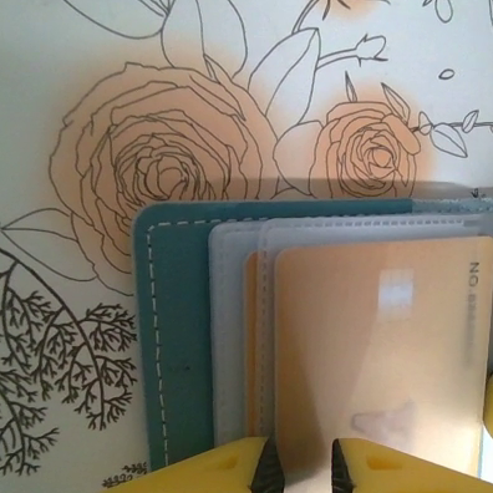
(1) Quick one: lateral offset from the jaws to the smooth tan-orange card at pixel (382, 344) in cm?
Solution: 1.6 cm to the right
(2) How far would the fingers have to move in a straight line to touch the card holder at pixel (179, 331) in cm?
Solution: 3.4 cm
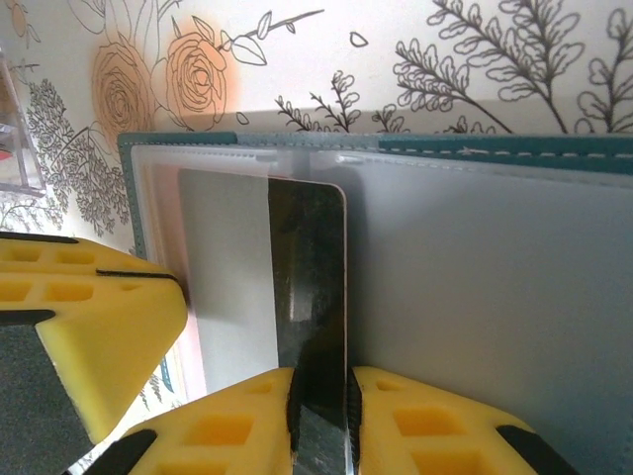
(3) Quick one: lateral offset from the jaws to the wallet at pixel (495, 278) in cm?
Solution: 3.0 cm to the right
